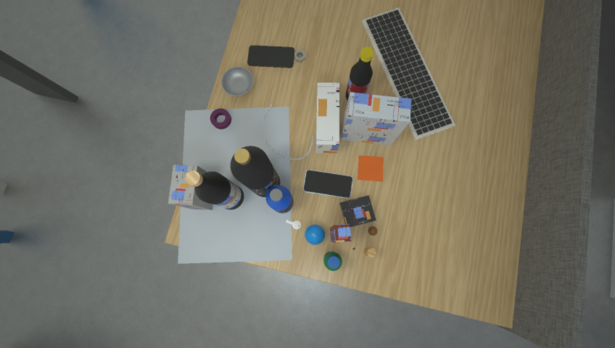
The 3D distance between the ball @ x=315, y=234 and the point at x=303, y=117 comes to 364 millimetres.
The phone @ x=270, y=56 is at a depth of 1004 millimetres.
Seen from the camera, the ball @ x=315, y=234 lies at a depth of 841 millimetres.
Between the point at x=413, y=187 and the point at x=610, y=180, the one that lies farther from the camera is the point at x=610, y=180.
